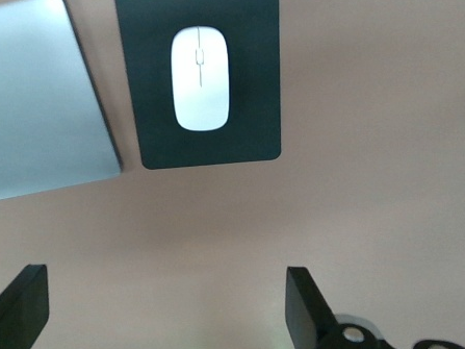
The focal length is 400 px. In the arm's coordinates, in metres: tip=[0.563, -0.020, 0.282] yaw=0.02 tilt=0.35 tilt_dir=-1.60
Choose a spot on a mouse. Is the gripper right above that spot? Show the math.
Mouse: at (201, 72)
Going straight down, the gripper lands at: (186, 69)
Offset right in the image ≈ 0.015 m
Offset up in the image ≈ -0.003 m
Image right, in the arm's axes = (cos(yaw), sin(yaw)) = (cos(0.02), sin(0.02)) = (1.000, 0.020)
Image up, in the arm's axes = (-sin(yaw), cos(yaw)) = (-0.020, 1.000)
Move = offset right * image right + offset up * image up = 0.015 * (1.000, 0.020) + (-0.003) * (-0.020, 1.000) = (0.015, -0.003) m
New position = tip + move = (0.563, -0.020) + (0.015, -0.003) = (0.578, -0.023) m
Distance to move = sqrt(0.015^2 + (-0.003)^2) = 0.015 m
Lined up (within 0.02 m)? 0.015 < 0.02, so yes
